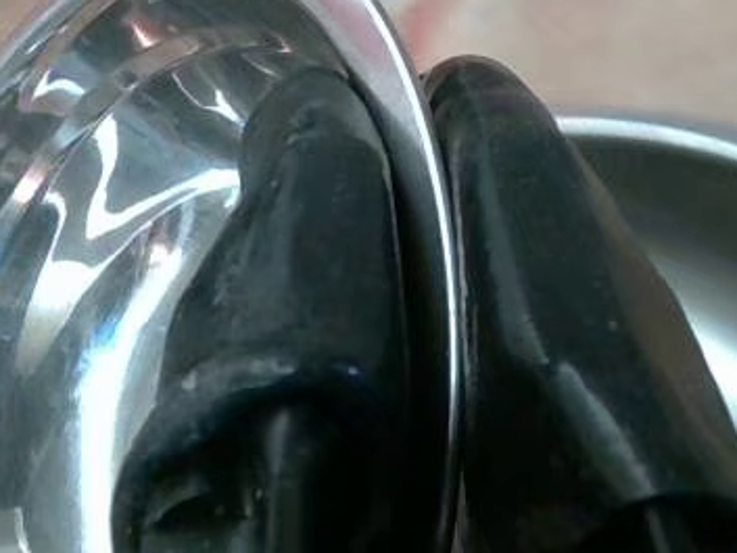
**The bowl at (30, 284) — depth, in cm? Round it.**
17

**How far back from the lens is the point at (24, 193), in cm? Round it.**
17

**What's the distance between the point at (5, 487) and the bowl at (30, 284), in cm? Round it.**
4

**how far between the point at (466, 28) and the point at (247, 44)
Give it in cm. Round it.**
16

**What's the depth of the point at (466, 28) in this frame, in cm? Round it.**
27

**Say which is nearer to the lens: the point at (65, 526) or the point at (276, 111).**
point at (276, 111)

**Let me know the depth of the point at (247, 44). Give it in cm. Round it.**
13

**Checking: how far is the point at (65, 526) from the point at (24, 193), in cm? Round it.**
6

